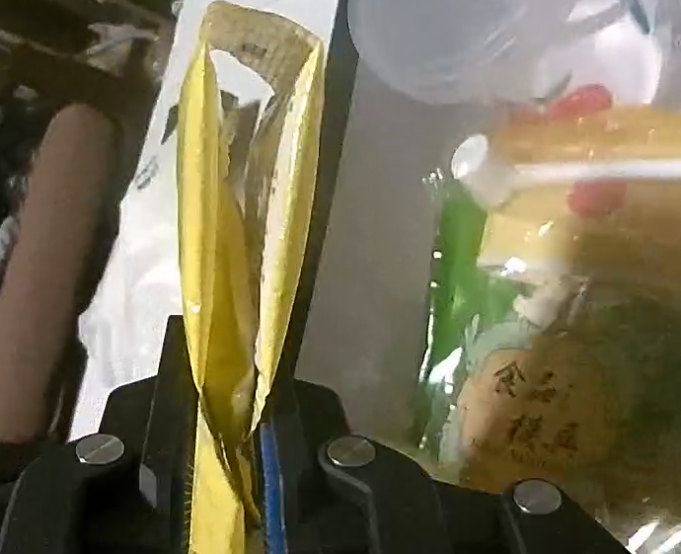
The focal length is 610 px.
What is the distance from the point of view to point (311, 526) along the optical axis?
75 mm

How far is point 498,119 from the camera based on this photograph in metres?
0.253

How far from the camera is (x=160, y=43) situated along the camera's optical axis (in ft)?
4.522

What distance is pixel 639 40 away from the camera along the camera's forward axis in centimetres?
20.9

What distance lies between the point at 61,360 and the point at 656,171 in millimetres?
1097

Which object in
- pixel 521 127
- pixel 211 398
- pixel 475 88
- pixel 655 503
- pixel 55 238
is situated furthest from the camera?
pixel 55 238

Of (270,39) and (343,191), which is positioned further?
(343,191)

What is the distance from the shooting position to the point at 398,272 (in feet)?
0.853

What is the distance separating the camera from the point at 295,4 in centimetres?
51.0

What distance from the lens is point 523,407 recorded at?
21.6cm

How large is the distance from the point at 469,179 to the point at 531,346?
78mm

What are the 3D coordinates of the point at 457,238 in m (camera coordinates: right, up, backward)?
(0.054, 0.016, -0.276)

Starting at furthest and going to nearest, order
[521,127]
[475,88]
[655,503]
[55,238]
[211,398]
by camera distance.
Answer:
[55,238], [521,127], [475,88], [655,503], [211,398]

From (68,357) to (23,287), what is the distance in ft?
0.530

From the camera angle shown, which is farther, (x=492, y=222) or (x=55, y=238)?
(x=55, y=238)

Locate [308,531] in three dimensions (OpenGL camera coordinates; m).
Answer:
(-0.003, -0.033, -0.074)

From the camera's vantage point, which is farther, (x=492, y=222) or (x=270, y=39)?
(x=492, y=222)

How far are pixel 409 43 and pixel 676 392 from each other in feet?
0.547

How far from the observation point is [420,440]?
0.872 ft

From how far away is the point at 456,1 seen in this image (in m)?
0.218

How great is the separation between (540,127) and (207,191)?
7.14 inches

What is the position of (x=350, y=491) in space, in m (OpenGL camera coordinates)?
(0.002, -0.029, -0.079)

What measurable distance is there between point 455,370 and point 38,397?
1.017 metres
